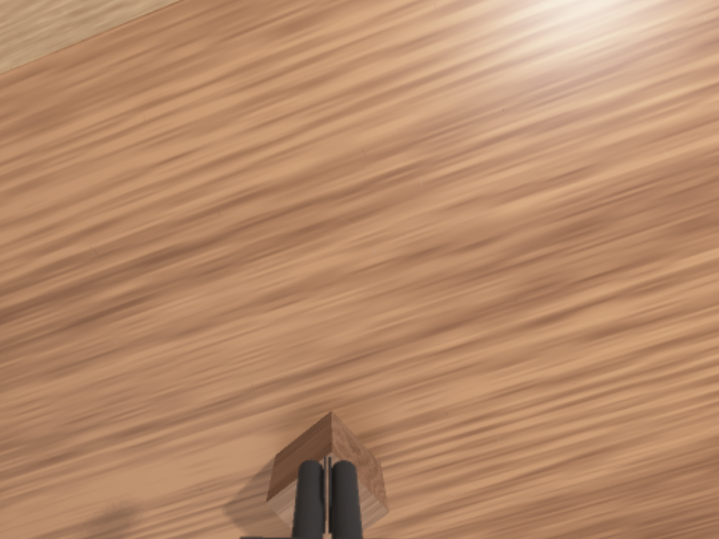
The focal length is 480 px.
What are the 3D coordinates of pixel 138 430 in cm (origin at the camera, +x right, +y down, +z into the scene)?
(-14.4, 10.5, 29.4)

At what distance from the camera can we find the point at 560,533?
12.74 inches

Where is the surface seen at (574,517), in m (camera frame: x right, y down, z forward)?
(0.140, 0.163, 0.322)

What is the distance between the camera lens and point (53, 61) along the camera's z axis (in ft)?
0.836

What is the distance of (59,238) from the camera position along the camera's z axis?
27.1 centimetres

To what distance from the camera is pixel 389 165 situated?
0.906 ft

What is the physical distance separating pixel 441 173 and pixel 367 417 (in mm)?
156

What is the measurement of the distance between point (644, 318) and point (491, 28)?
0.190 m

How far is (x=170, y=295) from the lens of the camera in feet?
0.921

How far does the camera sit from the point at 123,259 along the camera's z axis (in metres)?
0.275

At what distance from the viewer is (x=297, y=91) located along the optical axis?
10.48 inches

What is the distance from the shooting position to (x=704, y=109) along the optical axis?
28.2 centimetres
